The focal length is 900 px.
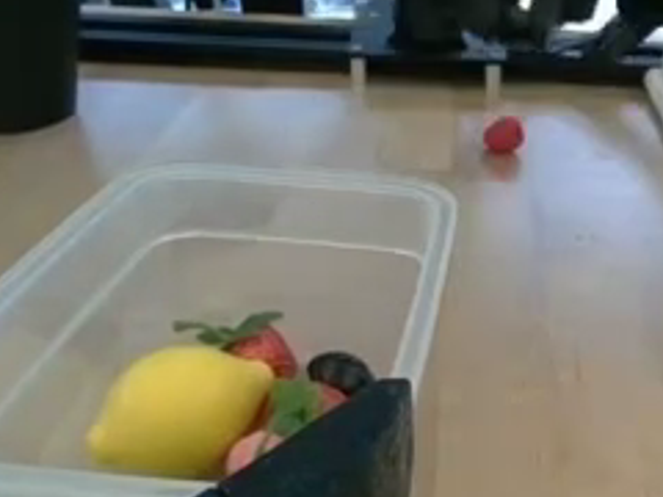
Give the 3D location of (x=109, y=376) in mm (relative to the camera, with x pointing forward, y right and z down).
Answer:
(332, -75, 45)

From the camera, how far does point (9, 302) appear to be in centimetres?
27.2

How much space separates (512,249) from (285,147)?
0.19m

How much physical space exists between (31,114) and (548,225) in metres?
0.33

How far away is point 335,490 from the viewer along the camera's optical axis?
0.08 meters

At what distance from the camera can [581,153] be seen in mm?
573

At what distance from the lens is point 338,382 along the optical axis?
1.011 feet

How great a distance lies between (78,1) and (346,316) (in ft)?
1.02

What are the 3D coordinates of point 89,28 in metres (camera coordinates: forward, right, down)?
(0.769, -0.187, -0.175)

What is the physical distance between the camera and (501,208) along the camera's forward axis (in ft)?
1.64

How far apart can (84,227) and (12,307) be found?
0.149ft

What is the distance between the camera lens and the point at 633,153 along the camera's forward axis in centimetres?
57.2

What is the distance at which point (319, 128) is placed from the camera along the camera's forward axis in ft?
2.02

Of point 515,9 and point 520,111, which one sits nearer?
point 515,9

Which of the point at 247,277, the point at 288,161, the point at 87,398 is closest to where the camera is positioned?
the point at 87,398

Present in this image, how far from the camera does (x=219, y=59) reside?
73.5 cm

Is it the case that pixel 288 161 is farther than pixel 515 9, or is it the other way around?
pixel 288 161

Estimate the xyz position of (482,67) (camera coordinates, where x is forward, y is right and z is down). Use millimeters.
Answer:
(709, 121, -144)

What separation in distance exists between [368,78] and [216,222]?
1.193ft

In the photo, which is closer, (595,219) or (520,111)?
(595,219)

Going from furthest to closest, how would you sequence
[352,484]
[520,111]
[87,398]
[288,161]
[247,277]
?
[520,111] → [288,161] → [247,277] → [87,398] → [352,484]

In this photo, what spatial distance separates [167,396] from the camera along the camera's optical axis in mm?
297

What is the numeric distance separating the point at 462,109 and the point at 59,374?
1.376 ft
